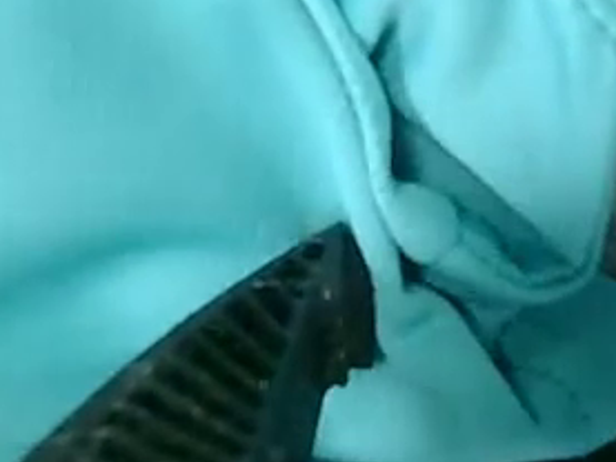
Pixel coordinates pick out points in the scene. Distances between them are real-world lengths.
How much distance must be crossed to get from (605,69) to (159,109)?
54 millimetres

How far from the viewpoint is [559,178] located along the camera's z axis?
11.6 cm

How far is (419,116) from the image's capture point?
0.117 meters

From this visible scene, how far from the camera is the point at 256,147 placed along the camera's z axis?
0.415 ft

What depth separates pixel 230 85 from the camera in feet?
0.403

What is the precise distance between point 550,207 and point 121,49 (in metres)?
0.055

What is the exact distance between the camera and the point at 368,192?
12.2 centimetres

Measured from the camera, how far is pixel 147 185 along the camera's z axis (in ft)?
0.431

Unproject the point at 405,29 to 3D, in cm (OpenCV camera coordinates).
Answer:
(1.1, -2.3, 11.2)

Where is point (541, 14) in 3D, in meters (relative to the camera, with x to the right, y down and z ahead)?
(0.026, -0.024, 0.107)

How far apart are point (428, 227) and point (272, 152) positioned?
0.022 meters

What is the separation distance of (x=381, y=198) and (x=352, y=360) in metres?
0.022

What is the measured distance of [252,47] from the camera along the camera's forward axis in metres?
0.119

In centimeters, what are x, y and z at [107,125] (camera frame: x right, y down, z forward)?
(-2.5, -1.3, 12.8)

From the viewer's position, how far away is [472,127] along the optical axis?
115 mm

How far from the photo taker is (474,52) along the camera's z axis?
0.111m
